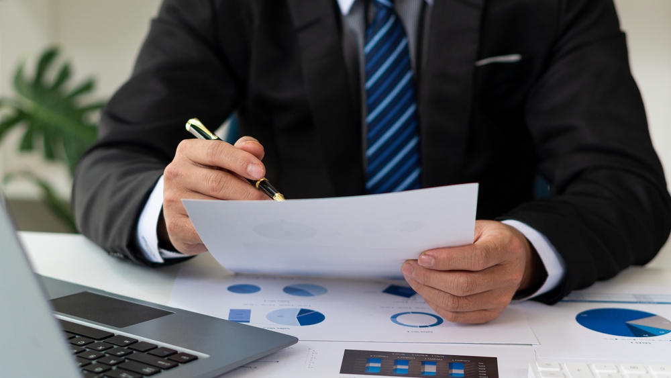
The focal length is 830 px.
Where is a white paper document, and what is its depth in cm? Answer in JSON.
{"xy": [336, 309], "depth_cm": 66.4}
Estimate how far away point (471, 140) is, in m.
0.947
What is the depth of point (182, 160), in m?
0.658
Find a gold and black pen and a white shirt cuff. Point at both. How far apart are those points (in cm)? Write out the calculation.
Gold and black pen: pixel (211, 136), depth: about 68.7 cm
White shirt cuff: pixel (151, 226), depth: about 71.8 cm
Offset in the image plane: about 9.4 cm
Depth offset = 71.8 - 68.7 = 3.1 cm
Total distance = sqrt(offset in the image plane^2 + depth offset^2) = sqrt(9.4^2 + 3.1^2) = 9.9 cm
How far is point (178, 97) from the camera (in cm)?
90.0
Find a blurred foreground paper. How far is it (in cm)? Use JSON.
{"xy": [336, 230], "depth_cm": 59.2}
